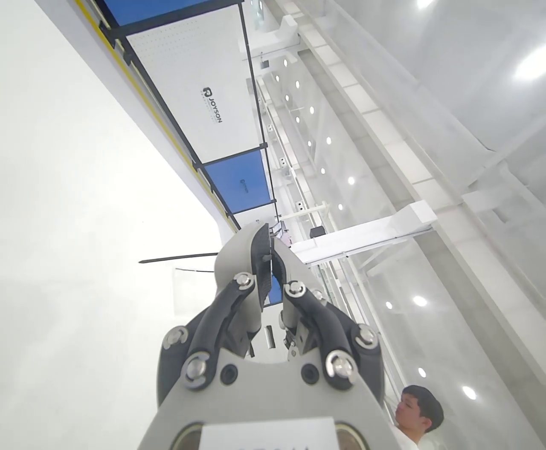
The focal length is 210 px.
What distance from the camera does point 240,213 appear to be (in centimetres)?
366.5

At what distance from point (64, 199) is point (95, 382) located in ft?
0.615

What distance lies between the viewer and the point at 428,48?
235.2cm

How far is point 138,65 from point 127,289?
2224 mm

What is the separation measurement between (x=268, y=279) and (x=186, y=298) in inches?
13.68

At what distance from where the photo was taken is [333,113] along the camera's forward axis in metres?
4.161

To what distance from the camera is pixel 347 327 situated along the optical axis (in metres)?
0.078

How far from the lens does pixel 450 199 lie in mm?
2532

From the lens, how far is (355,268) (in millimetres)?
4693

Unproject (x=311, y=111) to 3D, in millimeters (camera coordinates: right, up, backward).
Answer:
(1081, 3217, -4896)

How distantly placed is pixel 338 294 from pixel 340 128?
152.36 inches

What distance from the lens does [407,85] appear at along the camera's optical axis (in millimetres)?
2790

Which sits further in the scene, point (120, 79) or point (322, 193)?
point (322, 193)

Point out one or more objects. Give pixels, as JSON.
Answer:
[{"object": "zip tie", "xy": [179, 258]}]

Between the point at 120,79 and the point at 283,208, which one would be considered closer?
the point at 120,79

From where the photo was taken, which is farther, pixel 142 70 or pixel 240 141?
pixel 240 141

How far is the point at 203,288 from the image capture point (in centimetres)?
51.5

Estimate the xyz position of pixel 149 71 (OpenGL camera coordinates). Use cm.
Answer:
(-102.7, 144.5, -163.6)
